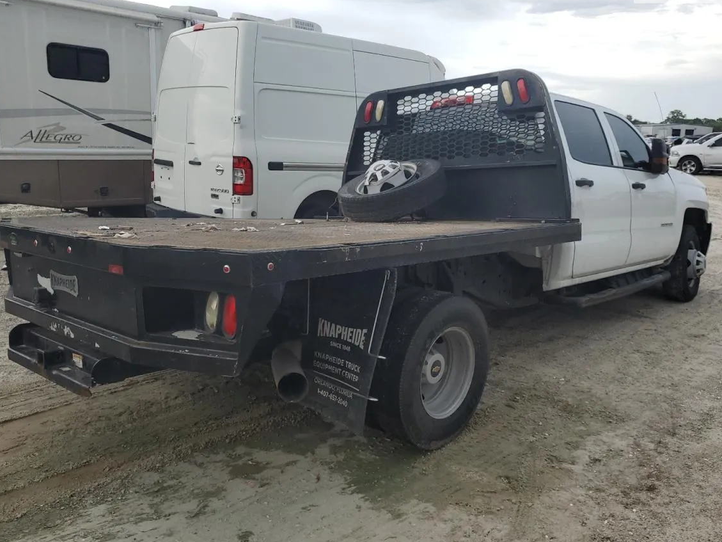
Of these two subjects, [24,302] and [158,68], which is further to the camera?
[158,68]

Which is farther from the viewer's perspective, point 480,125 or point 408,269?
point 480,125

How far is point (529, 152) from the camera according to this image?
4962 millimetres

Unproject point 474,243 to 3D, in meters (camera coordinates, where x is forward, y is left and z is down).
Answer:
(3.64, -0.62, -0.15)

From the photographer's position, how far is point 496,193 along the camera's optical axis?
516 cm

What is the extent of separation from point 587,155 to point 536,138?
646 millimetres

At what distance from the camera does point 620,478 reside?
3.39 m

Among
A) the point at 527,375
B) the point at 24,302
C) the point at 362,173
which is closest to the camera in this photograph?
the point at 24,302

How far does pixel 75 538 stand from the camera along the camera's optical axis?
282 centimetres

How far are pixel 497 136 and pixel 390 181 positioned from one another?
0.92 m

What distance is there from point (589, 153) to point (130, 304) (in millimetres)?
3926

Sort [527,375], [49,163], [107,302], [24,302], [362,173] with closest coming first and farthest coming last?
1. [107,302]
2. [24,302]
3. [527,375]
4. [362,173]
5. [49,163]

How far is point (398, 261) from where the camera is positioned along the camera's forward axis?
318cm

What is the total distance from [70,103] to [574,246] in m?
7.18

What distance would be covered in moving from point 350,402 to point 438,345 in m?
0.78

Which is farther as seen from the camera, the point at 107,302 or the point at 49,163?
the point at 49,163

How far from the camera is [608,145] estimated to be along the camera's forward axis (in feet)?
18.7

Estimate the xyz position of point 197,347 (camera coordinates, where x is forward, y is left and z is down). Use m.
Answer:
(2.85, 0.69, 0.32)

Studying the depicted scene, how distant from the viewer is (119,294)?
2952 millimetres

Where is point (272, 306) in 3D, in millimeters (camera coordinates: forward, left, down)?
(2792, 368, 150)

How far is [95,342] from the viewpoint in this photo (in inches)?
121

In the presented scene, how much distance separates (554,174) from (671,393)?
1750 mm

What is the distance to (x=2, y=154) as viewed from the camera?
8560 mm
